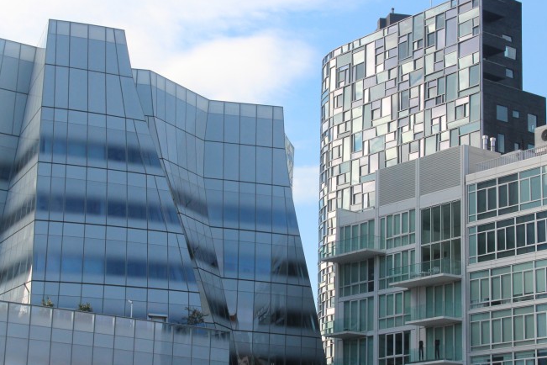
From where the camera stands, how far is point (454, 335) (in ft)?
249

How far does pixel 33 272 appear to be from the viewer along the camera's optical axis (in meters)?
79.6

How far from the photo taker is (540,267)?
2771 inches

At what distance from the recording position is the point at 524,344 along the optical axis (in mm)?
70904

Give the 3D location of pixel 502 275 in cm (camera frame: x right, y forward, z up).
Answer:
(1534, 7316, -623)

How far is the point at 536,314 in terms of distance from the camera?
70.3m

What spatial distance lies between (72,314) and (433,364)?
81.8 feet

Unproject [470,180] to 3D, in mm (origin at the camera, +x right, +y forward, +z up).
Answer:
(13852, 76678, 143)

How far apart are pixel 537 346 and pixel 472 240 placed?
9.30 metres

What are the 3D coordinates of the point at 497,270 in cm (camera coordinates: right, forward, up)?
(1515, 7361, -593)

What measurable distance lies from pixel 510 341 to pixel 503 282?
3.99 metres

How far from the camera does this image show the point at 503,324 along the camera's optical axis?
72498mm

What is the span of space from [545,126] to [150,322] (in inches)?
1207

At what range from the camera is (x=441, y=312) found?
76742 mm

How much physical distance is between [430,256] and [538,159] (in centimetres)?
1107

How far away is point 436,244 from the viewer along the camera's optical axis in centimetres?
7796

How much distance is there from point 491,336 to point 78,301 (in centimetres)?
2960

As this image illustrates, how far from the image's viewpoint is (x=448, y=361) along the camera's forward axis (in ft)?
244
